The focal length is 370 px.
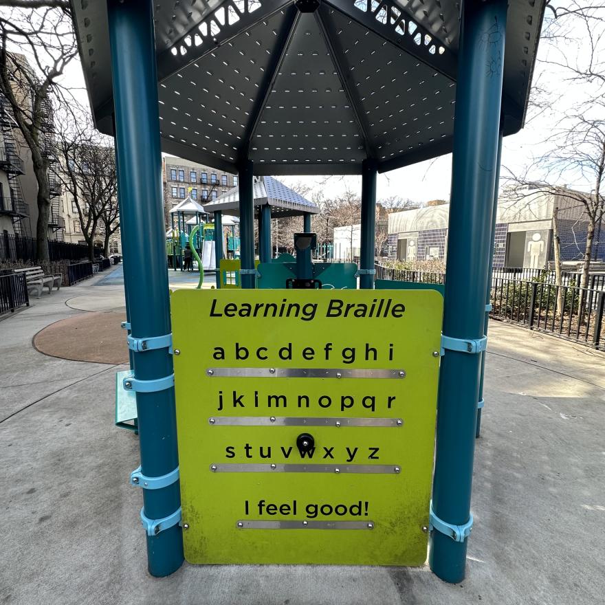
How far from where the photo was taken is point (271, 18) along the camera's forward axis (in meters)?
2.97

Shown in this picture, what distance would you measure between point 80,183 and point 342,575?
38.0m

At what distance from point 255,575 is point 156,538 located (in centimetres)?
54

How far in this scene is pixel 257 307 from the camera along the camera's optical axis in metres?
1.70

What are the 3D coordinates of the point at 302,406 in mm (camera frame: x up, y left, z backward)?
(-509, -2, -1792)

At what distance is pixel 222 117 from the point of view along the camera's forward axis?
3.81 metres

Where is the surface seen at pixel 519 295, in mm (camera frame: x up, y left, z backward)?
(147, -4880, -8242)

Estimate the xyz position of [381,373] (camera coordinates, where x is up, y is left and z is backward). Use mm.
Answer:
(-341, -380, -1755)

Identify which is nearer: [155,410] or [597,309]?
[155,410]

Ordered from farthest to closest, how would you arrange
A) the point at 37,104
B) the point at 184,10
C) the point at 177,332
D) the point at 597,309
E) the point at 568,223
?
1. the point at 568,223
2. the point at 37,104
3. the point at 597,309
4. the point at 184,10
5. the point at 177,332

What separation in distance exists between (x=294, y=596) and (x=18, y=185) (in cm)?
3405

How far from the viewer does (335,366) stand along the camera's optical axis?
1.75 metres

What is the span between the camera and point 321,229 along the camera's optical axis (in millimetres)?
39656

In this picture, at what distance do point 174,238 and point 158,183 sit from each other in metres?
27.8

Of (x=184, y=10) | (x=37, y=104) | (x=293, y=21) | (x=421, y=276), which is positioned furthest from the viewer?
(x=37, y=104)

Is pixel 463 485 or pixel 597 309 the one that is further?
pixel 597 309

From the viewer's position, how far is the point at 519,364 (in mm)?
5375

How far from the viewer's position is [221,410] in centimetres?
180

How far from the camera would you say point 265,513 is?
1887mm

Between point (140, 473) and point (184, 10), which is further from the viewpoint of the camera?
point (184, 10)

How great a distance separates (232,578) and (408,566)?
3.02 ft

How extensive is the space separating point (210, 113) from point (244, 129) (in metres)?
0.60

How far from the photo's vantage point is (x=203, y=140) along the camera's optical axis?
13.3ft
